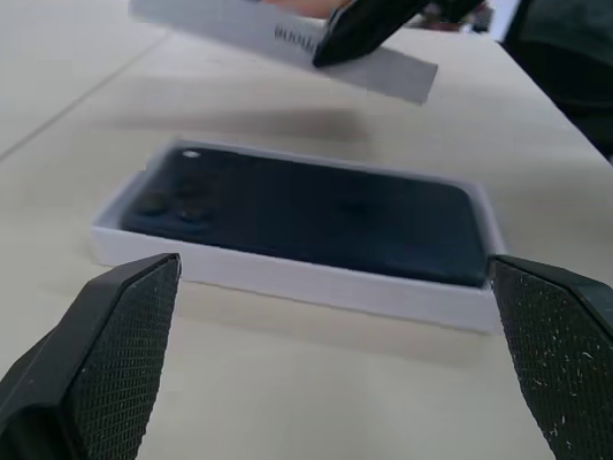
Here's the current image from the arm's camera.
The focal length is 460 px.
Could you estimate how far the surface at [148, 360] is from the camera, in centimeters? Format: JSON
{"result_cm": 8.2}

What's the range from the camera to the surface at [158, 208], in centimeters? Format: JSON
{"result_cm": 20.0}

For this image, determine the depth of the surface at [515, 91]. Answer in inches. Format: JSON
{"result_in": 16.4}

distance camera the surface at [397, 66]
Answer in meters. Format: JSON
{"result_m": 0.258}

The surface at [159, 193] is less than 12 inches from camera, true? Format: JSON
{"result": true}

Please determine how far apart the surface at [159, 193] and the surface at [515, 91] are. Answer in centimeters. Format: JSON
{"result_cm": 35.0}

